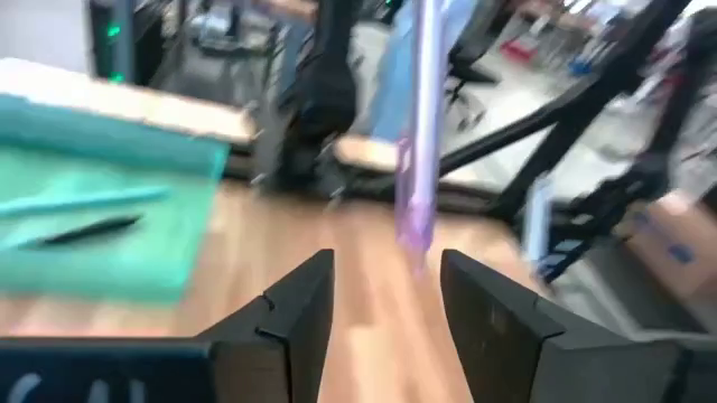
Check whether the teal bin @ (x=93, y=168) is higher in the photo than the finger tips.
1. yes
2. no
1

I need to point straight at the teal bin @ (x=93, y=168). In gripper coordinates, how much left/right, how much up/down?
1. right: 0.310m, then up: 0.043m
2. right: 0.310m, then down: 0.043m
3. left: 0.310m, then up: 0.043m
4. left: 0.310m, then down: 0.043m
4

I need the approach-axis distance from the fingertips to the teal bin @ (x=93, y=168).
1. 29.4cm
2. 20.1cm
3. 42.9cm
1

